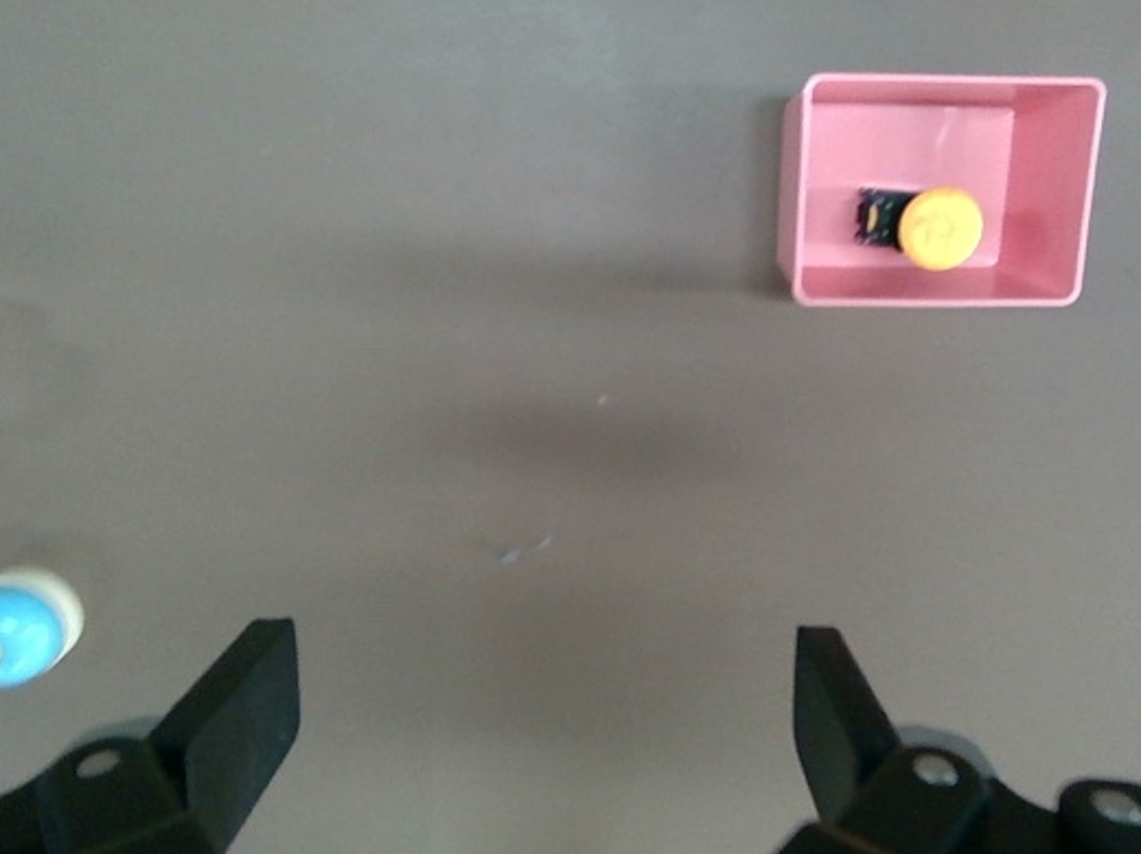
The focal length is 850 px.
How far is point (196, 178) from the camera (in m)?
0.456
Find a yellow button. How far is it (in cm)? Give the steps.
Pixel: (942, 224)
Endpoints: (911, 258), (971, 198)
Span in the image = √((971 − 911)² + (258 − 198)²) = 85 px
Actual span ≈ 3.9 cm
Distance = focal length × actual span / span in the image = 850 × 3.9 / 85 = 39.0 cm
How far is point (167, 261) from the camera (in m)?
0.465
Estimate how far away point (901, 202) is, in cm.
43.1
